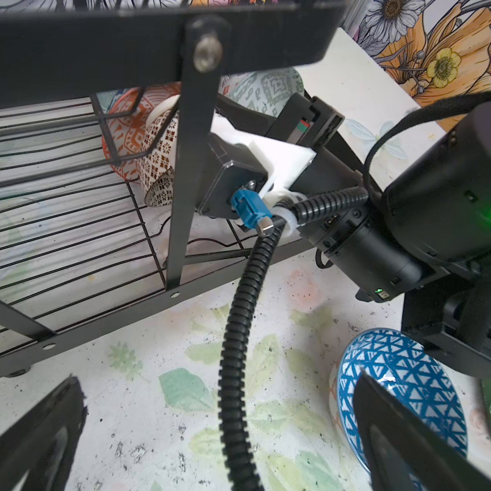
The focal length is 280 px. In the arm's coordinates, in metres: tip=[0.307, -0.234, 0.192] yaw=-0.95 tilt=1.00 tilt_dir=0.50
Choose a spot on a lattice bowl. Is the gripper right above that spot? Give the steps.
Lattice bowl: pixel (162, 157)
Spot straight below the gripper: (214, 396)
Gap right in the image ~ -0.032 m
Gap up in the image ~ 0.155 m
Image right, in the arm's axes = (cos(yaw), sin(yaw)) = (cos(-0.95), sin(-0.95)) = (0.582, -0.813)
Image up, in the arm's axes = (-sin(yaw), cos(yaw)) = (0.813, 0.582)
Move = gap right * image right + gap up * image up = -0.032 * (0.582, -0.813) + 0.155 * (0.813, 0.582) = (0.107, 0.116) m
Target = tip + move = (0.307, -0.234) + (0.107, 0.116) = (0.414, -0.118) m
Length of the move = sqrt(0.107**2 + 0.116**2) = 0.158 m
Lined up (within 0.02 m)? 0.158 >= 0.02, so no
